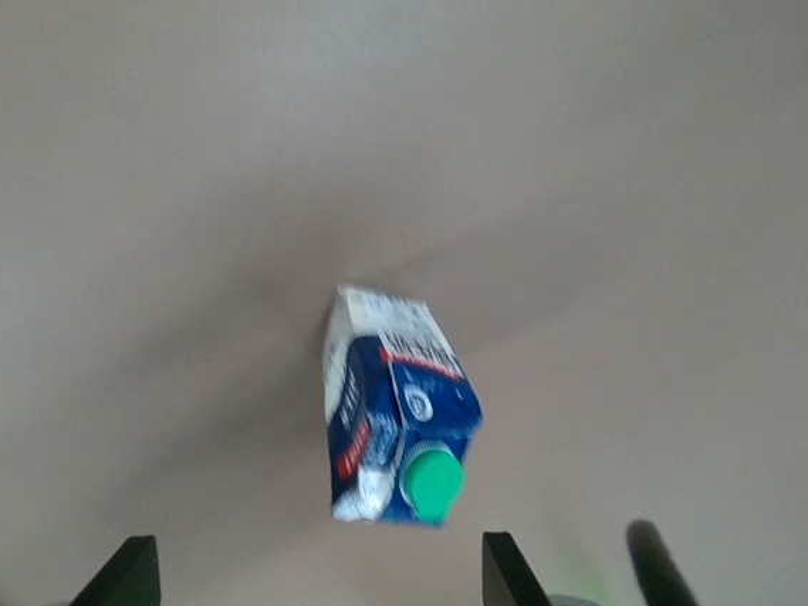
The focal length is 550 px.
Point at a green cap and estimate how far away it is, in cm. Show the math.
Pixel: (433, 476)
Endpoints: (415, 510), (449, 452)
Apparent size = √((449 - 415)² + (510 - 452)²) = 67 px
Real size ≈ 3.4 cm
Distance = focal length × real size / apparent size = 550 × 3.4 / 67 = 27.9 cm
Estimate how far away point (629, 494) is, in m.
0.550
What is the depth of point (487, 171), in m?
0.422
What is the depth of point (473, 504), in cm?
53.8
